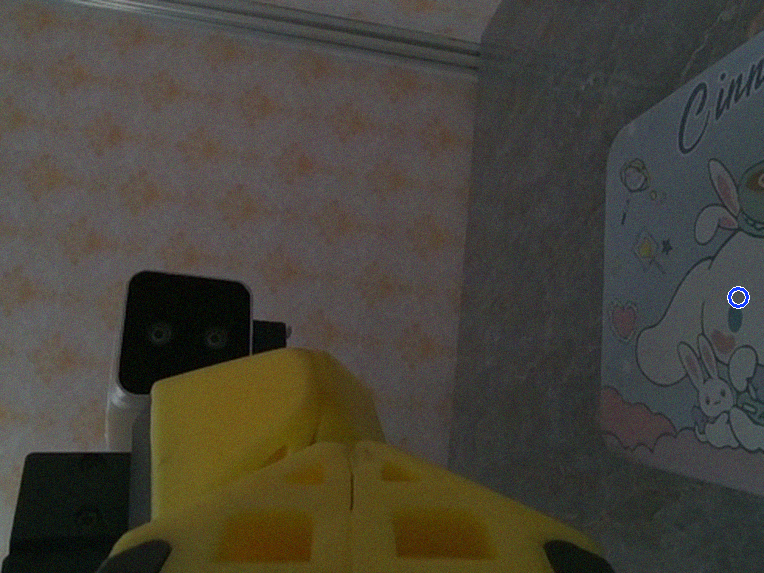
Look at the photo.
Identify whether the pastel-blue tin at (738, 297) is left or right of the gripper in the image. right
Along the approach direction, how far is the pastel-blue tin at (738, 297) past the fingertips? 7.8 centimeters
